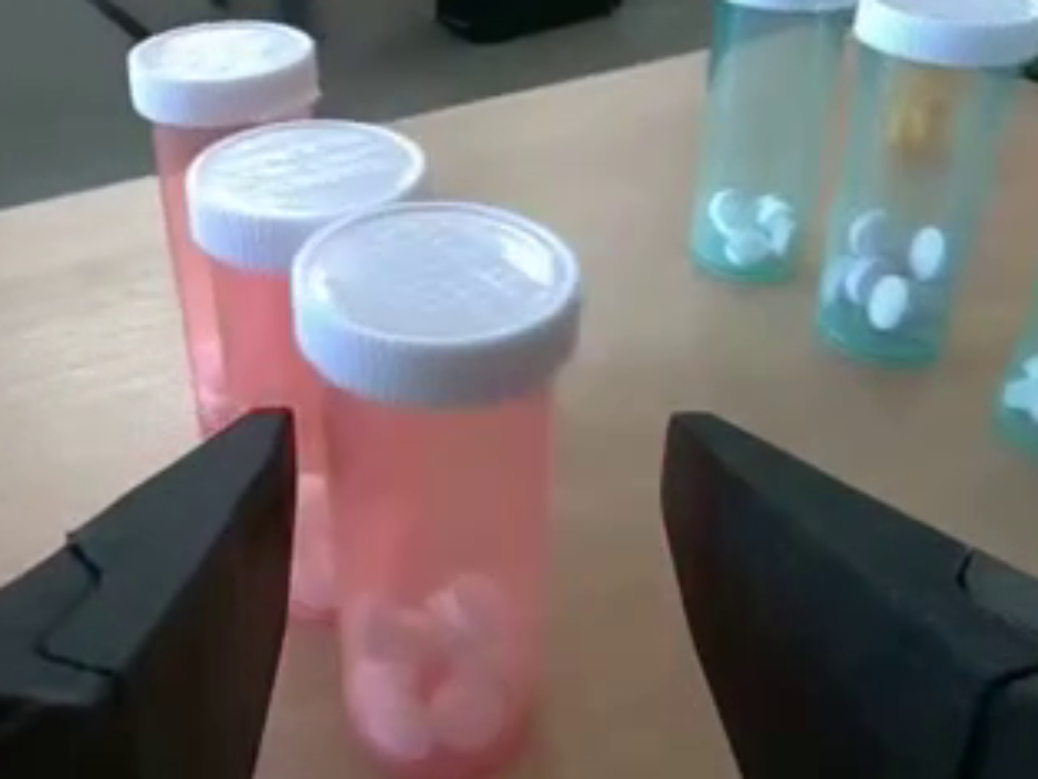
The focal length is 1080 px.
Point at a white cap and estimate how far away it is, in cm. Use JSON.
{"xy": [436, 283], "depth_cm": 9.8}
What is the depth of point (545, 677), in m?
0.136
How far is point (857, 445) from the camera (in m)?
0.176
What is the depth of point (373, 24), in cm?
360.8
